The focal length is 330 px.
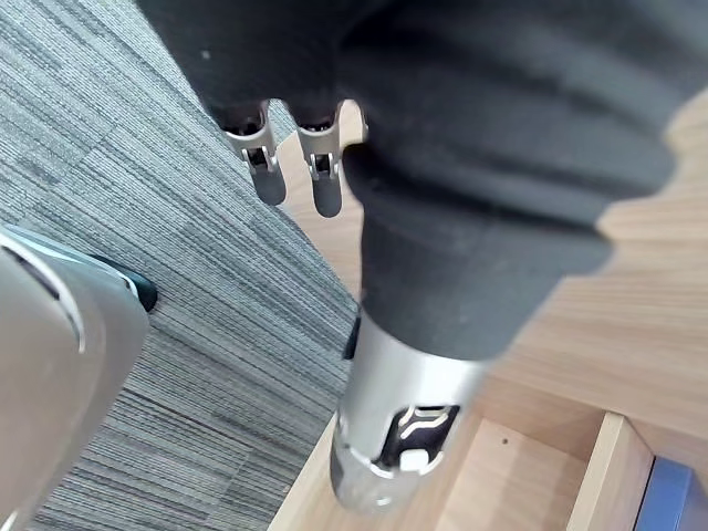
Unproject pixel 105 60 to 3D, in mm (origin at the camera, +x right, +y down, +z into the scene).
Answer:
(-379, -315, 489)

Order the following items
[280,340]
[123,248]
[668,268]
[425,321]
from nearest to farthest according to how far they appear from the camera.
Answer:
[425,321]
[668,268]
[123,248]
[280,340]

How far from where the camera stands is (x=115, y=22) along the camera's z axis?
49.3 cm

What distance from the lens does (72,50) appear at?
0.467 m

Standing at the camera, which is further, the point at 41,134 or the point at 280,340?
the point at 280,340

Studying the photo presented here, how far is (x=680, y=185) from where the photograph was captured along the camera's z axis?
184 mm

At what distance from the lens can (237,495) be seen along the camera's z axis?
1.988 ft

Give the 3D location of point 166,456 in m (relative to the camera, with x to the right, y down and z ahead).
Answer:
(-0.319, 0.294, 0.542)

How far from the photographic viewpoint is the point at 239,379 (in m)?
0.603

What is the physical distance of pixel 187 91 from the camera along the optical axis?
548 millimetres

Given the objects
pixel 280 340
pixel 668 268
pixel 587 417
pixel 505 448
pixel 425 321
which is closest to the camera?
pixel 425 321

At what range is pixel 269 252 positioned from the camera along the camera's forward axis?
62.9 cm

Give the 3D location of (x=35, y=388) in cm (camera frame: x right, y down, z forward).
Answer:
(-16.1, 5.6, 16.3)

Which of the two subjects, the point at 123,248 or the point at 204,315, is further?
the point at 204,315

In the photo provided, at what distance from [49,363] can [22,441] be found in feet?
0.122

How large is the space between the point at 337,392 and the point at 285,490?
0.678 feet

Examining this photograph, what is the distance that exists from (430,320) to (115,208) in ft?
1.940

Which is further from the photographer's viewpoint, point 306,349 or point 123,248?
point 306,349

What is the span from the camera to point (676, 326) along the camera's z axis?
246 millimetres

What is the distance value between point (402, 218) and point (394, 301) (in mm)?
18

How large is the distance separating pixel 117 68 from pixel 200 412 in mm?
553

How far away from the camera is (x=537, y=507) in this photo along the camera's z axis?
0.655m

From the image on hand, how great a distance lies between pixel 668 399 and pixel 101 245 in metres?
0.705
